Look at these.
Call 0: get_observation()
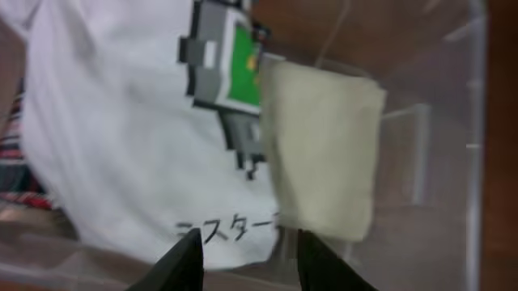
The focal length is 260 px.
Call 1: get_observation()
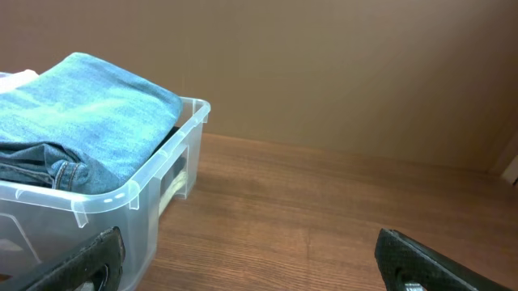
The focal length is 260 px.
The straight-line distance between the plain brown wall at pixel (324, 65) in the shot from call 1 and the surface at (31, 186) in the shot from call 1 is 0.507 metres.
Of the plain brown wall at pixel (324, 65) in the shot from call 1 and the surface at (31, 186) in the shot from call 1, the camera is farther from the plain brown wall at pixel (324, 65) in the shot from call 1.
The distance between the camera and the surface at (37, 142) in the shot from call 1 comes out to 0.201 metres.
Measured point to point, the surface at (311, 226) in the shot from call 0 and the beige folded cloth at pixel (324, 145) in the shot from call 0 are 0.075 metres apart.
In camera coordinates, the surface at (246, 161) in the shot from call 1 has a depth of 0.533 metres.
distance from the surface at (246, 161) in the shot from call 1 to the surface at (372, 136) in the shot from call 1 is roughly 0.299 metres
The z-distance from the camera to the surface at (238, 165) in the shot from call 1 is 0.513 metres.
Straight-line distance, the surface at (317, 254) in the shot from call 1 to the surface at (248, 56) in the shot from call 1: 0.404 metres.
